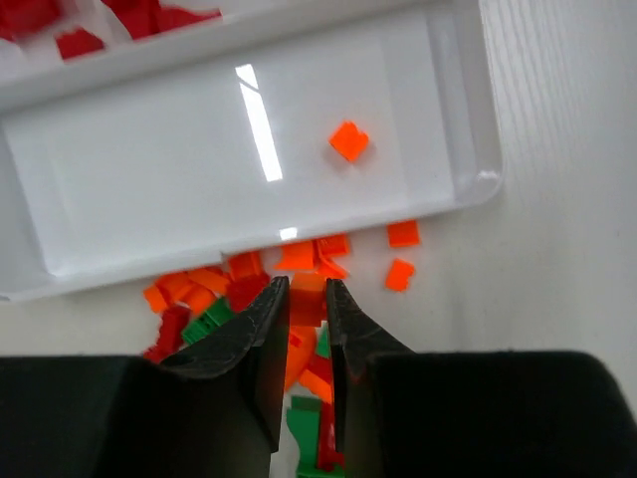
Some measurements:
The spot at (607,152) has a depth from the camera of 19.3 centimetres.
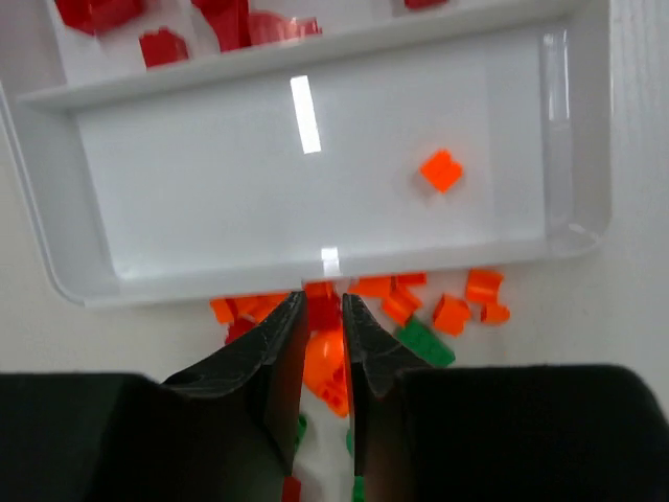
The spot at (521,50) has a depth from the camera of 18.5 centimetres.
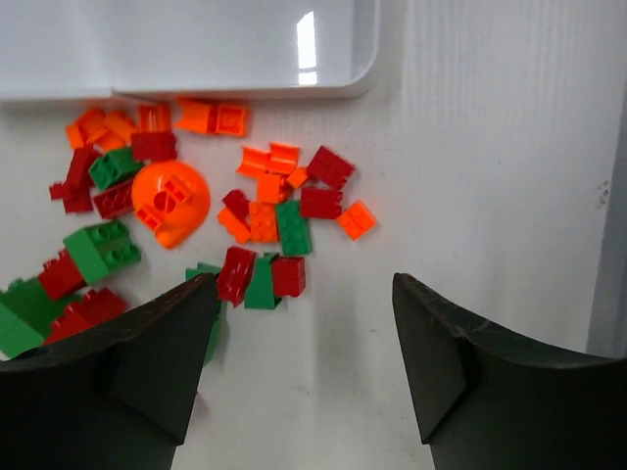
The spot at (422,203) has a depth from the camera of 20.9 centimetres.
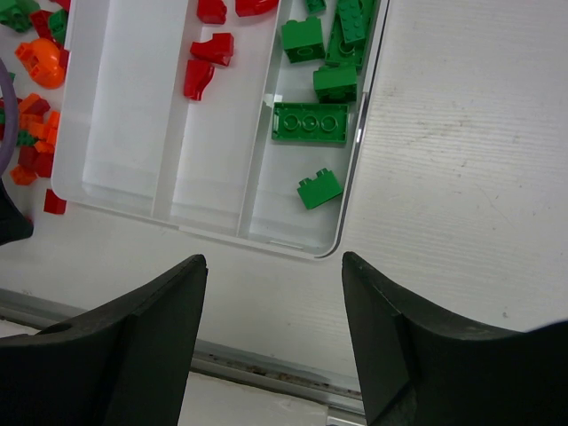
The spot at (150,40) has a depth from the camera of 33.1 centimetres.
